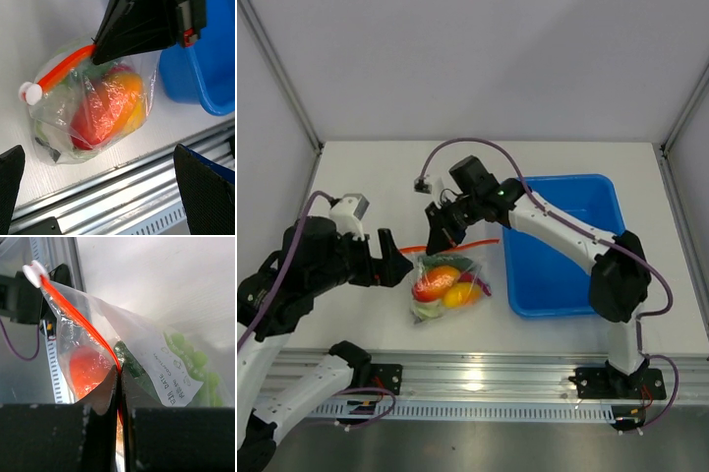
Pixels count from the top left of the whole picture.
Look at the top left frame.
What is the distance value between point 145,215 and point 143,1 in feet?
1.31

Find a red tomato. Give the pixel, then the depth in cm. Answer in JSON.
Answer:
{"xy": [94, 116], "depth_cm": 25.5}

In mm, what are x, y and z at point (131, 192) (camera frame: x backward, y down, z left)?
(-465, 141, -25)

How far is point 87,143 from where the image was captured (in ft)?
0.83

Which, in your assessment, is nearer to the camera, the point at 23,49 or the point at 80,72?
the point at 80,72

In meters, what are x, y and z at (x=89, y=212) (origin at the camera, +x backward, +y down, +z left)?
(-0.429, 0.167, 0.050)

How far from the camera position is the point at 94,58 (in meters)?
0.23

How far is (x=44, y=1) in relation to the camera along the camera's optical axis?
406 mm

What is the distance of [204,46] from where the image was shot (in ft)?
1.83

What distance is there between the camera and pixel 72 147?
0.884ft

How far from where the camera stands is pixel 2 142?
0.36 m

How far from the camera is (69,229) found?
1.349 feet

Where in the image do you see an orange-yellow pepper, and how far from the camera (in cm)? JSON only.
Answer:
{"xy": [128, 90], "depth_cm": 26.8}

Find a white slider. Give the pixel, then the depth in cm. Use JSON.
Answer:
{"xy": [31, 93], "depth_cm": 18.8}

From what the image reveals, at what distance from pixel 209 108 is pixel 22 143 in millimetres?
299

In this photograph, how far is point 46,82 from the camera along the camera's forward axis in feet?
0.65

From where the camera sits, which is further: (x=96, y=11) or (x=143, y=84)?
(x=96, y=11)

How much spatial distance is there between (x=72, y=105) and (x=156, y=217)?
33.1 centimetres

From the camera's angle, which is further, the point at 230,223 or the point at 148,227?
the point at 148,227

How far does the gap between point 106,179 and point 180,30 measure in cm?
31.4
